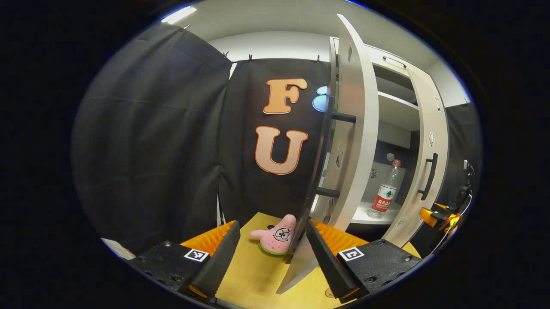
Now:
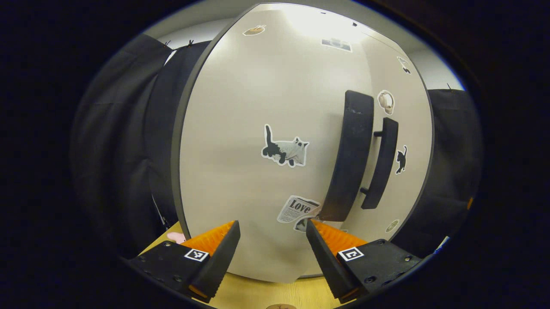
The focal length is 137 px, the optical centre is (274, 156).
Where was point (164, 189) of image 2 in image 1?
[231, 193]
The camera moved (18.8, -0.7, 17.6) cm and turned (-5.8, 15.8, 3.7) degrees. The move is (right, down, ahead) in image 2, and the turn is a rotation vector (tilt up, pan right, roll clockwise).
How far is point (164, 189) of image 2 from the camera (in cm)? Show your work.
Same point in image 1: (231, 193)
Lens distortion: too large to triangulate
Depth ~ 67.7 cm
